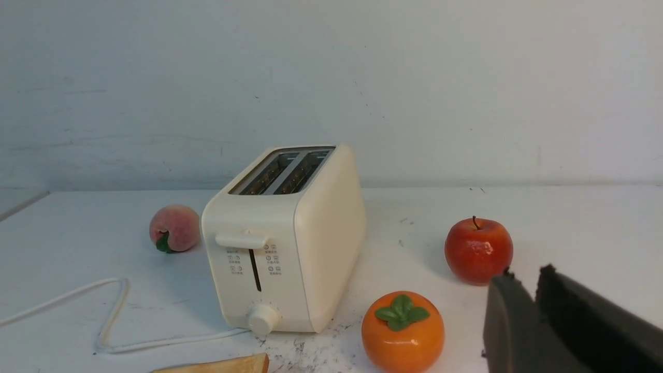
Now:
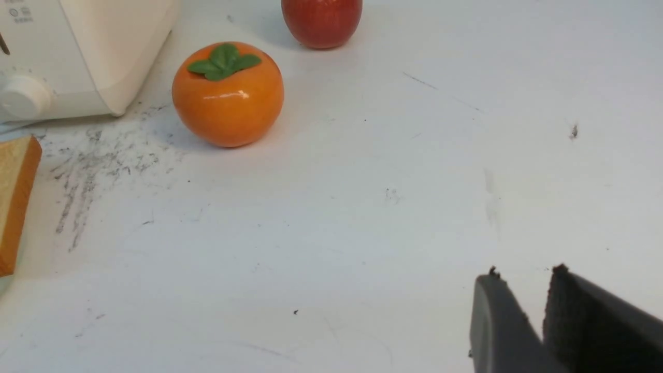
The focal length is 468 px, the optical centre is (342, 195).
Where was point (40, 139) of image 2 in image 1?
[263, 344]
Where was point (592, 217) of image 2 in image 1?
out of view
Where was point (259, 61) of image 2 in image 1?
[427, 315]
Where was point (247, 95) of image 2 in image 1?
[417, 343]
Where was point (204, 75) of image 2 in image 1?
[387, 323]
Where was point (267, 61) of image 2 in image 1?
[433, 314]
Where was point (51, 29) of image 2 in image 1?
[289, 279]
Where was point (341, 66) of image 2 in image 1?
hidden
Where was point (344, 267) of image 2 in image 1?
out of view
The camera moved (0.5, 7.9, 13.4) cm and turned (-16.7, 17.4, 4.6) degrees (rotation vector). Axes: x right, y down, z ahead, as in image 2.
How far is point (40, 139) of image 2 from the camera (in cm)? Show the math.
Match in image 1: (263, 344)
Lens distortion: small
Corrected for the turn = (263, 344) rotated by (16.7, -17.4, -4.6) degrees = (120, 221)
Disparity in y = 221 - 139 = 82 px
Pixels from centre = 221 - 195 = 26 px
Depth = (focal length * move down - pixels from centre * move ahead) / disparity = (468 * 7.9 - 26 * 13.4) / 82 = (3697.2 - 348.4) / 82 = 3348.8 / 82 = 40.8 cm
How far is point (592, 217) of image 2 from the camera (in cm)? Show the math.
Match in image 1: out of view, so can't triangulate
Estimated depth ~ 30.4 cm
